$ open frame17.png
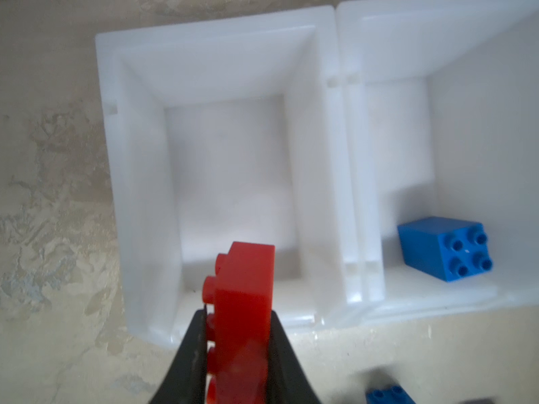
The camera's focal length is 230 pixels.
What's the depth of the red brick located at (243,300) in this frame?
72 mm from the camera.

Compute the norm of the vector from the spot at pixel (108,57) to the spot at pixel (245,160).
Somewhere around 108 mm.

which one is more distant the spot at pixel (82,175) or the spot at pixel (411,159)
the spot at pixel (411,159)

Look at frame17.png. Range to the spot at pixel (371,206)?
I'd estimate 117 mm.

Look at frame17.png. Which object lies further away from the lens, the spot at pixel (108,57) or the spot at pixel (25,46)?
My answer is the spot at pixel (25,46).

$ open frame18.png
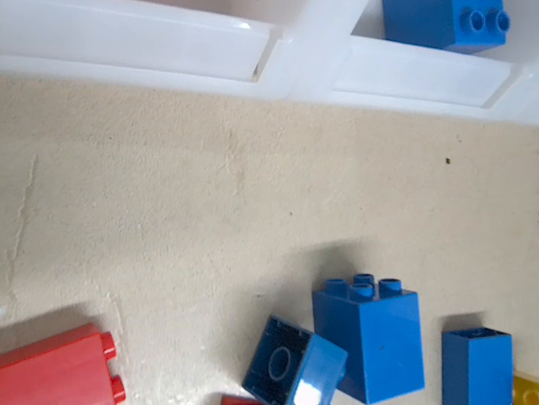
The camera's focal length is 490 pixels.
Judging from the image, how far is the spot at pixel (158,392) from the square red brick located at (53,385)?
Around 47 mm.

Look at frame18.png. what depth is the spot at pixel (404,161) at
Close to 261 mm.

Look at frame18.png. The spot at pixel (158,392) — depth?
The camera is 194 mm from the spot at pixel (158,392).

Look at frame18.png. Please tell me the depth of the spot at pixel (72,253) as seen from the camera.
176 mm from the camera.

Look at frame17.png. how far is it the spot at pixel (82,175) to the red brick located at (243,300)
Straight line: 184 mm.

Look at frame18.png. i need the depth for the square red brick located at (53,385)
Around 159 mm.

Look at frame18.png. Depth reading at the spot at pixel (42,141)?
170 mm.

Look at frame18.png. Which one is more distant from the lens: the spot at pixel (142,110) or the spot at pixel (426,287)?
The spot at pixel (426,287) is more distant.

